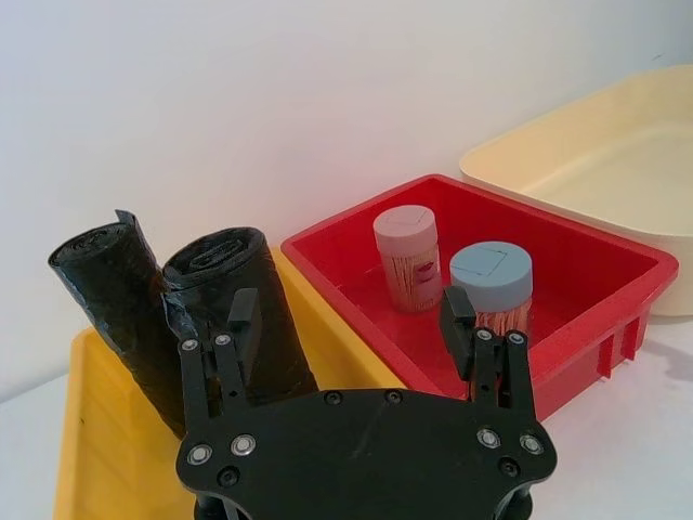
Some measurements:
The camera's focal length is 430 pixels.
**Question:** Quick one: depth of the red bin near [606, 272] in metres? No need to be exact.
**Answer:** ~0.32 m

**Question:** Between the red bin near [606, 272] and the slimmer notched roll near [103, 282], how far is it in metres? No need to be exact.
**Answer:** ~0.34 m

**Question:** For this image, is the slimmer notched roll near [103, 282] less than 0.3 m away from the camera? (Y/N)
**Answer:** Y

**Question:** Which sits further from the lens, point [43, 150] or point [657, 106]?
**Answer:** point [657, 106]

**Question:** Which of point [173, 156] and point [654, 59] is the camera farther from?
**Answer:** point [654, 59]

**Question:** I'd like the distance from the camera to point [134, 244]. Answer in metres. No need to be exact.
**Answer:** ~0.25 m

